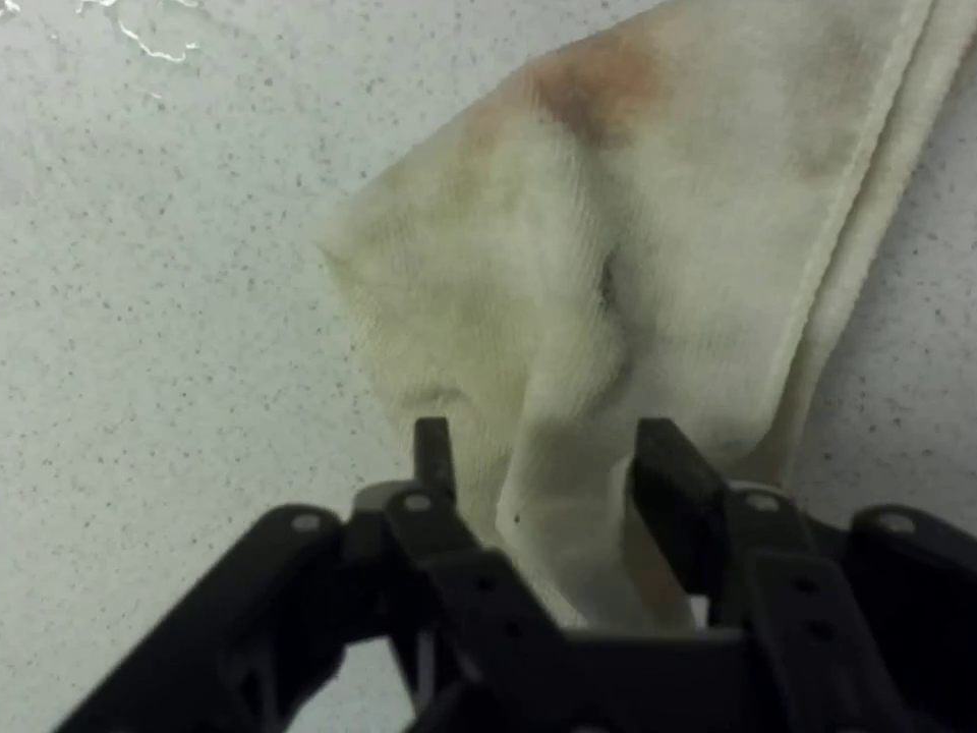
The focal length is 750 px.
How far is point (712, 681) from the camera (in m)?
0.088
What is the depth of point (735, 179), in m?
0.191
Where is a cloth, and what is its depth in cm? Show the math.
Pixel: (598, 261)
Edges: (407, 154), (836, 339)
Apparent size = √((836 − 407)² + (339 − 154)²) = 467 px
Actual size ≈ 12.8 cm
Depth = focal length × actual size ÷ apparent size = 750 × 12.8 ÷ 467 = 20.6 cm
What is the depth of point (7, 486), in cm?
29.2
